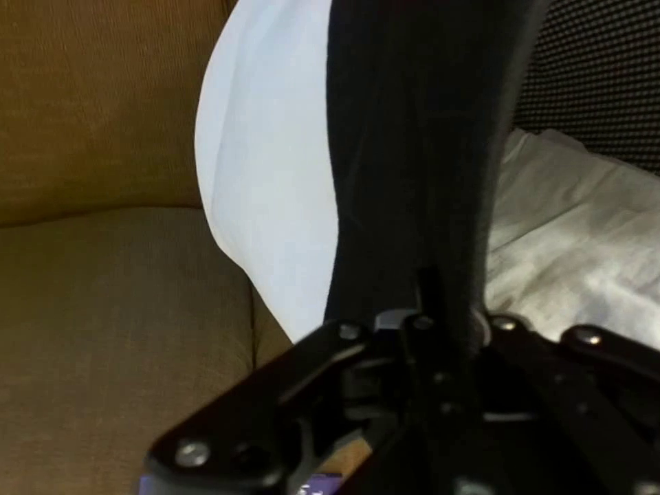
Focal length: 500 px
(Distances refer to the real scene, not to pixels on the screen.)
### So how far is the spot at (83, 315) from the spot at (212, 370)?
18.3 centimeters

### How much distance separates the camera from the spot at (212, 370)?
63.8 centimeters

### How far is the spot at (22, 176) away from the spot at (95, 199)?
10.2 centimeters

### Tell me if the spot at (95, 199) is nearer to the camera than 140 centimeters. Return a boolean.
True

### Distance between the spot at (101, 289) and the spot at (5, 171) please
24.6 centimeters

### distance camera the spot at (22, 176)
75.5 centimeters

